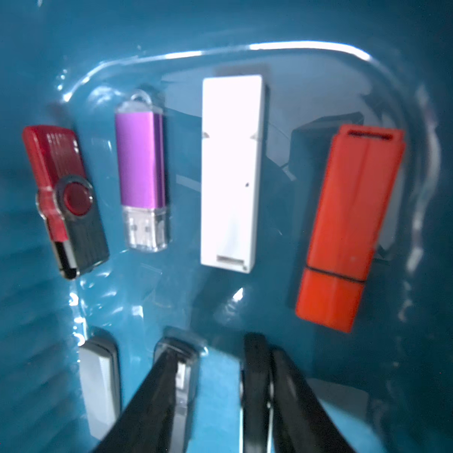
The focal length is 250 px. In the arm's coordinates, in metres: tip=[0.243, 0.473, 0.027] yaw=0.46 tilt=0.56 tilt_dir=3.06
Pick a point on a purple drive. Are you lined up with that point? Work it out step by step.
Purple drive: pixel (138, 117)
Spot straight below the gripper: (240, 349)
Error right in the image ≈ -0.033 m
Error up in the image ≈ 0.086 m
Image right, in the arm's axes = (cos(yaw), sin(yaw)) = (cos(0.46), sin(0.46)) = (0.896, 0.444)
Image up, in the arm's axes = (-sin(yaw), cos(yaw)) = (-0.444, 0.896)
Move = error right * image right + error up * image up = -0.033 * (0.896, 0.444) + 0.086 * (-0.444, 0.896) = (-0.068, 0.062) m
Goal = tip + move = (0.243, 0.473) + (-0.068, 0.062) = (0.175, 0.535) m
Length of the move = sqrt((-0.068)^2 + 0.062^2) = 0.092 m
Lined up (within 0.02 m)? 0.092 >= 0.02, so no
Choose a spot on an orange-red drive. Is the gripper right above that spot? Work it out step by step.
Orange-red drive: pixel (367, 150)
Spot straight below the gripper: (240, 349)
Error right in the image ≈ 0.039 m
Error up in the image ≈ 0.073 m
Image right, in the arm's axes = (cos(yaw), sin(yaw)) = (cos(0.46), sin(0.46)) = (0.896, 0.444)
Image up, in the arm's axes = (-sin(yaw), cos(yaw)) = (-0.444, 0.896)
Move = error right * image right + error up * image up = 0.039 * (0.896, 0.444) + 0.073 * (-0.444, 0.896) = (0.003, 0.083) m
Goal = tip + move = (0.243, 0.473) + (0.003, 0.083) = (0.246, 0.556) m
Length of the move = sqrt(0.003^2 + 0.083^2) = 0.083 m
Lined up (within 0.02 m)? 0.083 >= 0.02, so no
